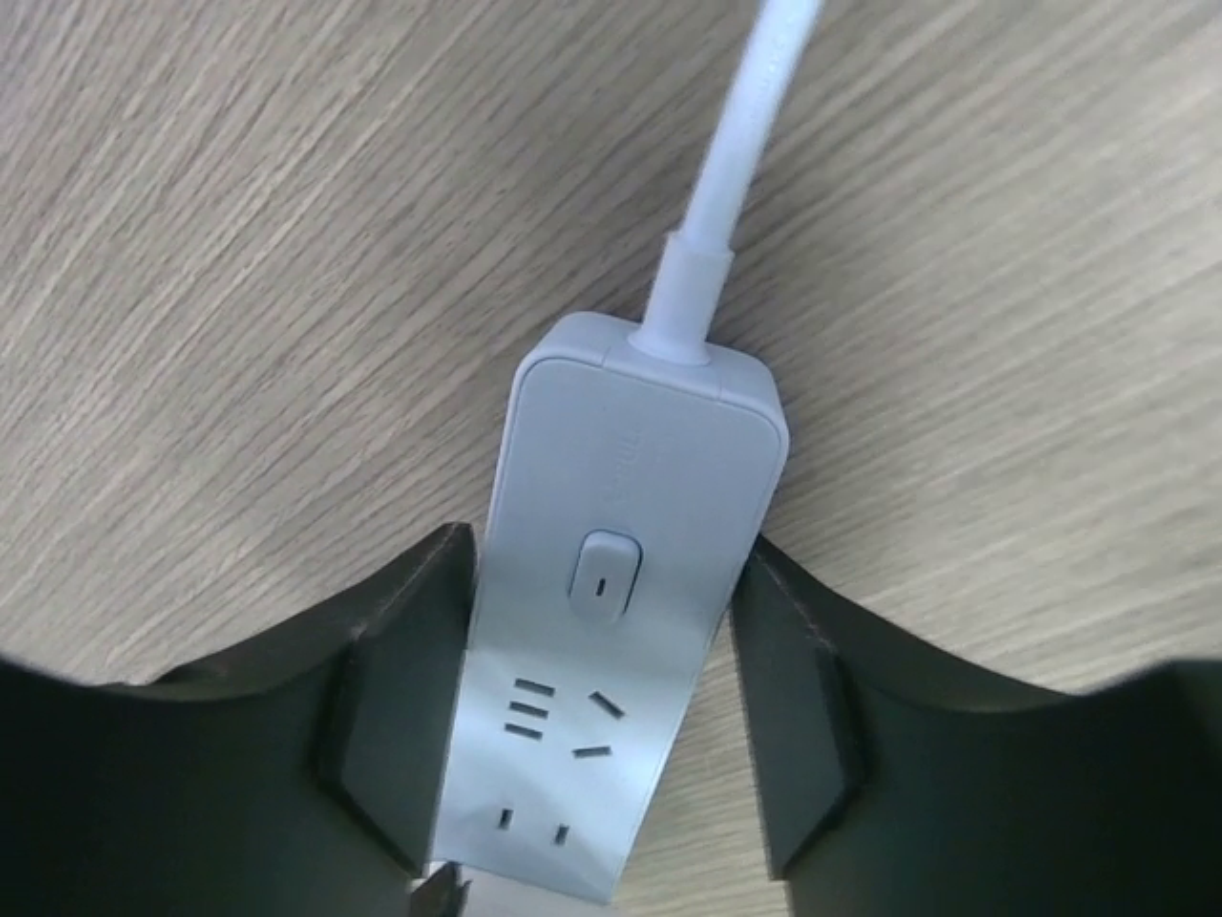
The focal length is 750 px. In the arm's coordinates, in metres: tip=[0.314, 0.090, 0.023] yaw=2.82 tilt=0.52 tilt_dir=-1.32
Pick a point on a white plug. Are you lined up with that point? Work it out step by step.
White plug: at (646, 438)
Going straight down, the gripper lands at: (599, 547)
Error right in the image ≈ 0.014 m
Error up in the image ≈ 0.033 m
Image right, in the arm's axes = (cos(yaw), sin(yaw)) = (cos(2.82), sin(2.82)) = (-0.949, 0.316)
Image up, in the arm's axes = (-sin(yaw), cos(yaw)) = (-0.316, -0.949)
Move = error right × image right + error up × image up = 0.014 × (-0.949, 0.316) + 0.033 × (-0.316, -0.949) = (-0.024, -0.027) m
Target = tip + move = (0.314, 0.090) + (-0.024, -0.027) = (0.290, 0.063) m
Distance to move = √((-0.024)² + (-0.027)²) = 0.036 m
Lined up (within 0.02 m)? 0.036 ≥ 0.02, so no
